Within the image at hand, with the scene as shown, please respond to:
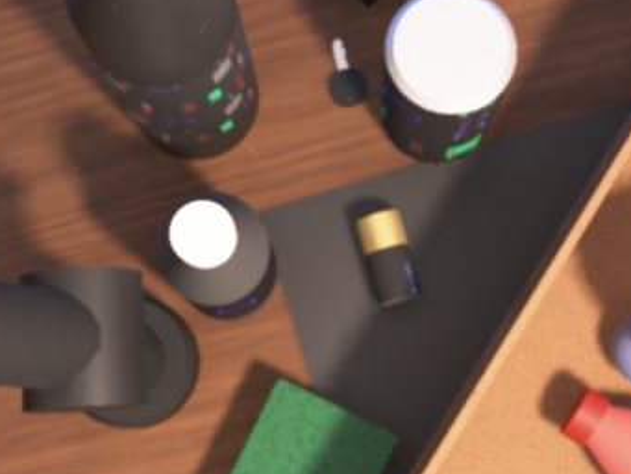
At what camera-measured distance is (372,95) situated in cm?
74.6

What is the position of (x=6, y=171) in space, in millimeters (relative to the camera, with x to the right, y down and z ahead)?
(-184, -39, 744)

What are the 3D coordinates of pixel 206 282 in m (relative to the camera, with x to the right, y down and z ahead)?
(-0.054, 0.022, 0.617)

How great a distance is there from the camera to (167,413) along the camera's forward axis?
688 millimetres

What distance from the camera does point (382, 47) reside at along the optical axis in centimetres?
75.1

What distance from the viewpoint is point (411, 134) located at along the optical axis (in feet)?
2.228

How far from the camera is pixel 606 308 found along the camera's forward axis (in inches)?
28.14

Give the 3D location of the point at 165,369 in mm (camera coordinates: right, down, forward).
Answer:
(-82, 73, 686)

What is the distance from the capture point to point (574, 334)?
0.713 metres

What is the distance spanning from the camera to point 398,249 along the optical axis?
702mm

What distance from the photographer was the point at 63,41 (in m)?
0.757

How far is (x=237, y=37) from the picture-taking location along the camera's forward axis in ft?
2.010
